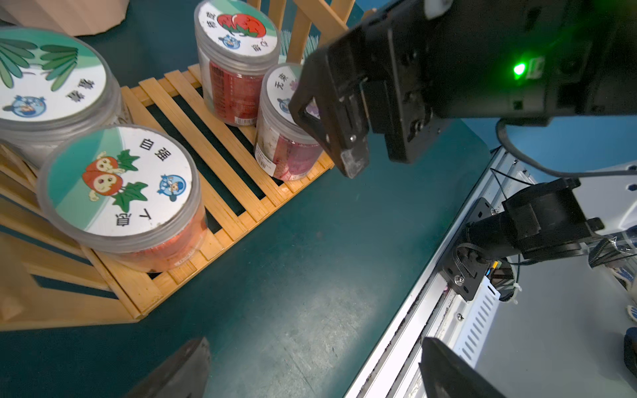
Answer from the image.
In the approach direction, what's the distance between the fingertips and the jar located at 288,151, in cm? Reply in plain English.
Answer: The forward distance from the fingertips along the approach axis to the jar located at 288,151 is 17.0 cm.
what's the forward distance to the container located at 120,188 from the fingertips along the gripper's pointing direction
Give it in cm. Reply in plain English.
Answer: In the gripper's forward direction, the gap from the tips to the container located at 120,188 measures 6.7 cm.
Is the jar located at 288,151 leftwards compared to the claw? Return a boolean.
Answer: True
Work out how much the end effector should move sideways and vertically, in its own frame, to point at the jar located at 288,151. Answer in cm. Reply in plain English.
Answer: In the gripper frame, pointing the fingers straight at the jar located at 288,151 calls for a shift of 2.6 cm to the left and 4.0 cm up.
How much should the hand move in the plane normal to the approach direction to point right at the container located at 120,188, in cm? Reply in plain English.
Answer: The sideways and vertical offset from the gripper's axis to the container located at 120,188 is 11.9 cm to the left and 4.1 cm up.
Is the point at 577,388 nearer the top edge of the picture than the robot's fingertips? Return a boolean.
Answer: False.
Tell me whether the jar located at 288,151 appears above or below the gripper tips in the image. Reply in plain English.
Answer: In the image, the jar located at 288,151 is above the gripper tips.
